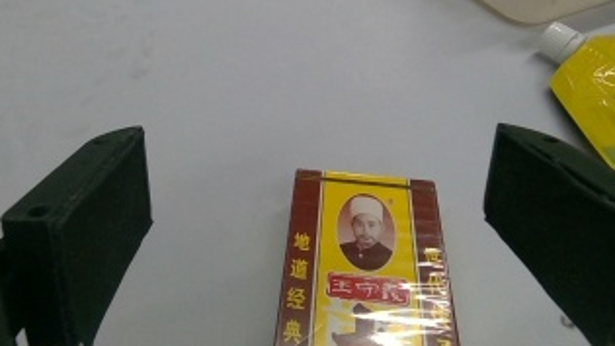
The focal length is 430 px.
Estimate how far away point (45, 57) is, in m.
0.28
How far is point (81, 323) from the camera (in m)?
0.07
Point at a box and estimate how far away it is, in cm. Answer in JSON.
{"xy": [366, 264], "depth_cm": 15.1}
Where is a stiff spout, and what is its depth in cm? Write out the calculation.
Location: (561, 42)
Edge pixels: (546, 27), (571, 52)
Apparent span = √((571 − 546)² + (52 − 27)²) = 35 px
Physical span ≈ 2.1 cm
Depth = focal length × physical span ÷ apparent span = 430 × 2.1 ÷ 35 = 25.8 cm
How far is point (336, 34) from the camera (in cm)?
29.5
